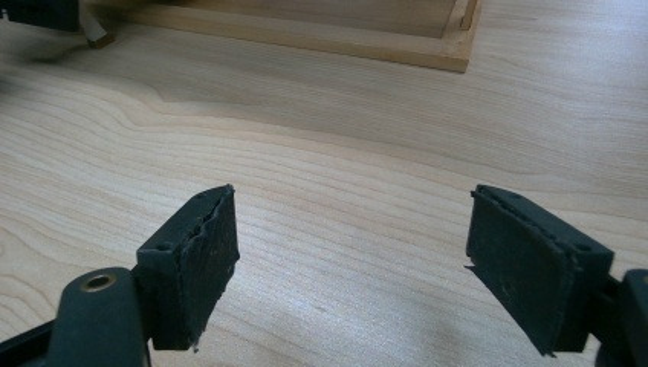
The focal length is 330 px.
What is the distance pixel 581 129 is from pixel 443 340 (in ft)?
0.441

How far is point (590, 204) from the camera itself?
142 mm

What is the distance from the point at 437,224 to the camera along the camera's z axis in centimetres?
14.3

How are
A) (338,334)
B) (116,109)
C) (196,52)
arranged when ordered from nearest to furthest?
(338,334)
(116,109)
(196,52)

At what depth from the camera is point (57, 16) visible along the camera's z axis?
0.235 m

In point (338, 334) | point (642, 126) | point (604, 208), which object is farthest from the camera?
point (642, 126)

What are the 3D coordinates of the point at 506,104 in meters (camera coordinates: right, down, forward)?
(0.103, -0.044, 0.186)

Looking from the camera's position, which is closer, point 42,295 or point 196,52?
point 42,295

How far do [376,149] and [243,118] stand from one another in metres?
0.082

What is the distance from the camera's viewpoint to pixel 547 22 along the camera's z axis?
23.7cm

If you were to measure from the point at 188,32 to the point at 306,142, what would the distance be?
0.169 metres

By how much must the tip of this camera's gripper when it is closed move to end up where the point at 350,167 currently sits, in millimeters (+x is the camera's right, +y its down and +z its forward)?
(5, -14, 55)

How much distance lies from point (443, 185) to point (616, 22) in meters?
0.198

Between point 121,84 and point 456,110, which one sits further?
point 121,84

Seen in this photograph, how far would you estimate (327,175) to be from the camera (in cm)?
16.5

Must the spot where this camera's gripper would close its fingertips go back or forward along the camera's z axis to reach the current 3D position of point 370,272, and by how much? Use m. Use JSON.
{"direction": "forward", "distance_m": 0.020}

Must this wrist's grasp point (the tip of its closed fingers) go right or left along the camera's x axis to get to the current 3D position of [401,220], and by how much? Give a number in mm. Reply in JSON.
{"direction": "right", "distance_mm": 25}

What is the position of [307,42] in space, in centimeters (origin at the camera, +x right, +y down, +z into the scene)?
(-1.1, -10.1, 23.7)

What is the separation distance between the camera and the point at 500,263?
81 millimetres

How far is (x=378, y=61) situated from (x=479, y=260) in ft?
0.550

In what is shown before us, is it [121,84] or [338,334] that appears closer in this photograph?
[338,334]

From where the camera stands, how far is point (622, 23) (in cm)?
22.7

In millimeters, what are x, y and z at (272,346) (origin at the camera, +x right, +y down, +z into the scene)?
(-18, 58, 118)

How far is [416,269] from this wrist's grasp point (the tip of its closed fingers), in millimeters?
44

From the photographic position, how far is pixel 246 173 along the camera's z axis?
171 millimetres

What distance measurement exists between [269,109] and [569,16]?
22.7cm

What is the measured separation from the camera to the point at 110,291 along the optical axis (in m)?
0.058
